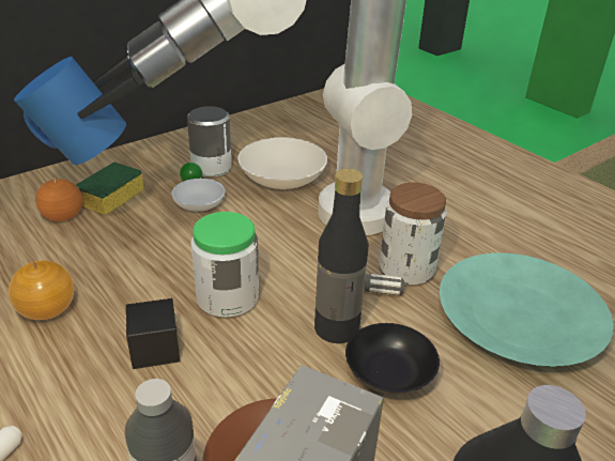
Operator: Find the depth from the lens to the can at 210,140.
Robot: about 1.085 m
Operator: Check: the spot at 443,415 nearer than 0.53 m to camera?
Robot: no
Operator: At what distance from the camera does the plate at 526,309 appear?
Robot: about 0.860 m
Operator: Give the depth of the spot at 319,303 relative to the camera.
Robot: about 0.781 m
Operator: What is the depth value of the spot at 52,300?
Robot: about 0.785 m
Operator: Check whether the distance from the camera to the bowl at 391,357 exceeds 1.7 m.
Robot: no
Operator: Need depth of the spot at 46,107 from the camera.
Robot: about 0.730 m
